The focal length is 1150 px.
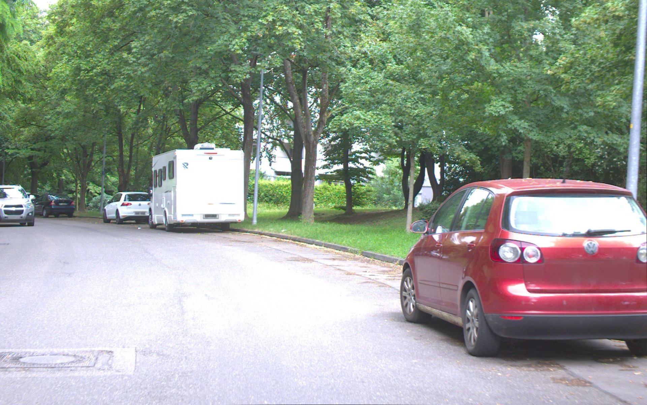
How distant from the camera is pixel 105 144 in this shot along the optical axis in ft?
236

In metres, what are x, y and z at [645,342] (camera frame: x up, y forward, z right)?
(-1.22, 9.85, 2.77)

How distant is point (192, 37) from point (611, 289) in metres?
29.9

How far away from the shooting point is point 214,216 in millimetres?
38318

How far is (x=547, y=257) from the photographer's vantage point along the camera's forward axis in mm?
9562

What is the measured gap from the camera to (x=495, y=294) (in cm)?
977

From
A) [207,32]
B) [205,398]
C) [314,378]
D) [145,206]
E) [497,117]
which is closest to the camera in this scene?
[205,398]

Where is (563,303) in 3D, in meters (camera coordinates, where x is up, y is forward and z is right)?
(-0.86, 9.50, 1.99)

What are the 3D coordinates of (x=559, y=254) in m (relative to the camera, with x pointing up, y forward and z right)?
(-0.46, 9.56, 1.97)

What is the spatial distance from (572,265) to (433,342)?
203 cm

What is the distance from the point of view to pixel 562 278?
956 cm

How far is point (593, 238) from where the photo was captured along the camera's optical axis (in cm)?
960

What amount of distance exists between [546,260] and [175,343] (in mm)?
3418

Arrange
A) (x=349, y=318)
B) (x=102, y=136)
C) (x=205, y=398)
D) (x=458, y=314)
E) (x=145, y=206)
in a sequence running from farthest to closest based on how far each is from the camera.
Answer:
1. (x=102, y=136)
2. (x=145, y=206)
3. (x=349, y=318)
4. (x=458, y=314)
5. (x=205, y=398)

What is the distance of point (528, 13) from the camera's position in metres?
22.7

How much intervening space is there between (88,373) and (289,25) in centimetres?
3051

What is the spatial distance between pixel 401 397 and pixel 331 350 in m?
2.32

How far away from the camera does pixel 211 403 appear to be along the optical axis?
7.73m

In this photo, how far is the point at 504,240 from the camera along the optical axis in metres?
9.79

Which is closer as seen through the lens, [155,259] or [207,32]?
[155,259]

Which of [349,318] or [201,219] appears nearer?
[349,318]

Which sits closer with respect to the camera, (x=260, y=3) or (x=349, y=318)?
(x=349, y=318)

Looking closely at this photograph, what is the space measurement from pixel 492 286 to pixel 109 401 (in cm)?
363
